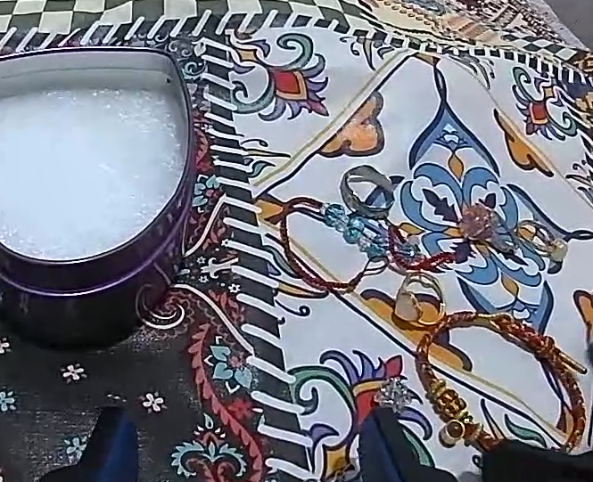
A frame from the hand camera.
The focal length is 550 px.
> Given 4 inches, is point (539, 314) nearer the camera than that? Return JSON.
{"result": false}
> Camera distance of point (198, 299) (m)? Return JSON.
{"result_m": 0.158}
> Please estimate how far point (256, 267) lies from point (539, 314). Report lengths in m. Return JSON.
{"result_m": 0.111}
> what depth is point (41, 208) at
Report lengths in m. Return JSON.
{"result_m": 0.138}
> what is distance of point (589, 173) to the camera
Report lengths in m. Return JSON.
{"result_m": 0.266}
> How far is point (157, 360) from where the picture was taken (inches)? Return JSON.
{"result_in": 5.6}
